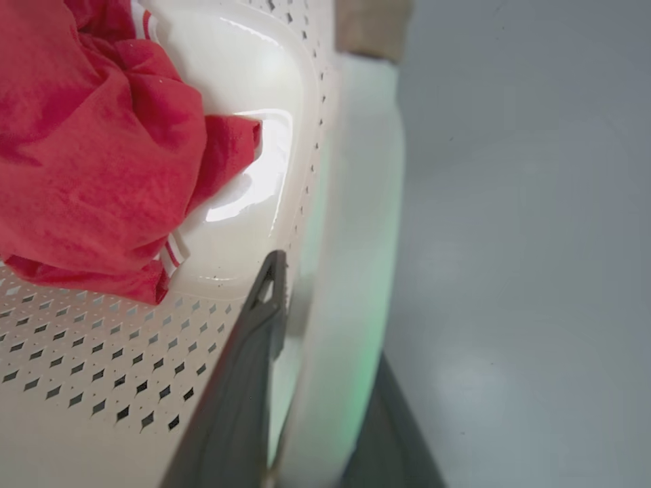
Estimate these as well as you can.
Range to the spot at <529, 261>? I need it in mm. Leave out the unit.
346

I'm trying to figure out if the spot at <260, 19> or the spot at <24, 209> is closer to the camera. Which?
spot at <24, 209>

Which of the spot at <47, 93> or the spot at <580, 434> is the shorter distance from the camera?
spot at <47, 93>

